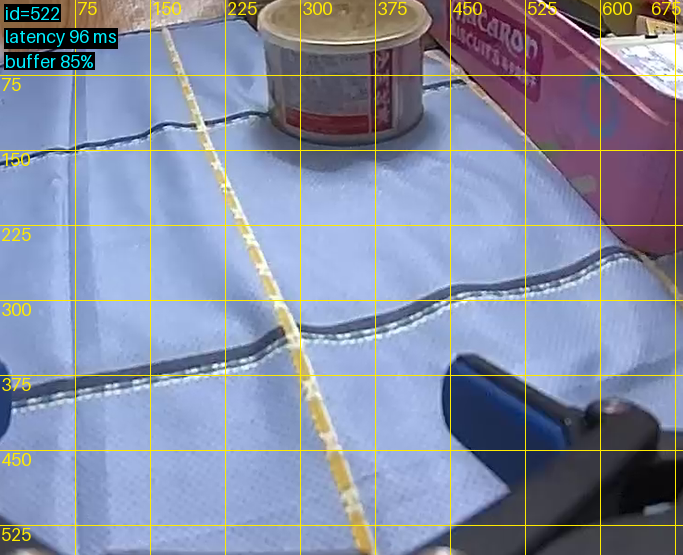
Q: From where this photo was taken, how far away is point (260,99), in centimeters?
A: Around 36.5 centimeters
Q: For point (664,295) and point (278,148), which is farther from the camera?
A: Point (278,148)
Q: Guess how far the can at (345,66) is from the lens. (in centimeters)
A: Around 30.0 centimeters
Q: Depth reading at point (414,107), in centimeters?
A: Around 33.1 centimeters
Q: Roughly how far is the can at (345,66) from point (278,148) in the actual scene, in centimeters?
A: Around 5.2 centimeters
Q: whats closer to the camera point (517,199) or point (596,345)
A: Point (596,345)
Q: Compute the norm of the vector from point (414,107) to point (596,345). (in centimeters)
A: Around 15.8 centimeters
